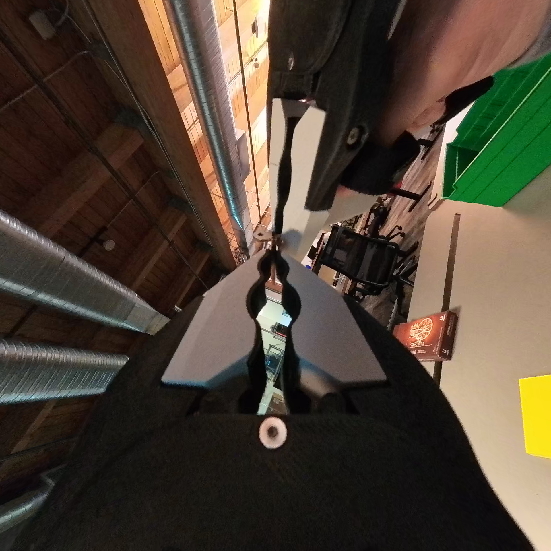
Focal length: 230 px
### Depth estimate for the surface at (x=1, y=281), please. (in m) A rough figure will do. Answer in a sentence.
From the lens, the surface at (x=1, y=281) is about 1.5 m away.

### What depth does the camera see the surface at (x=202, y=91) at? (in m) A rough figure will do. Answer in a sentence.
In this image, the depth of the surface at (x=202, y=91) is roughly 2.3 m.

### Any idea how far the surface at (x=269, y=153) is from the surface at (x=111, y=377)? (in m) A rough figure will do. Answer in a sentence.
A straight line from the surface at (x=269, y=153) to the surface at (x=111, y=377) would be 3.4 m long.

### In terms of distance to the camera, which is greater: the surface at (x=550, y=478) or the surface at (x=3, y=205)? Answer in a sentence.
Between the surface at (x=550, y=478) and the surface at (x=3, y=205), the more distant from the lens is the surface at (x=3, y=205).

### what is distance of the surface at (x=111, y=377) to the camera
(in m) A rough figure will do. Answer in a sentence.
The range from the camera to the surface at (x=111, y=377) is 2.7 m.

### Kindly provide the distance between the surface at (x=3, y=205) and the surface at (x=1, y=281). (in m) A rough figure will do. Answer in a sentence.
The Euclidean distance from the surface at (x=3, y=205) to the surface at (x=1, y=281) measures 0.8 m.

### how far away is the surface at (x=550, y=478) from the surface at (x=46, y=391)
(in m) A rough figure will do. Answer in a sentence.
The straight-line distance between the surface at (x=46, y=391) and the surface at (x=550, y=478) is 2.9 m.

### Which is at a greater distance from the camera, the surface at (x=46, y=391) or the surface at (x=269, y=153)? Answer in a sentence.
When the surface at (x=46, y=391) and the surface at (x=269, y=153) are compared by camera distance, the farther is the surface at (x=46, y=391).

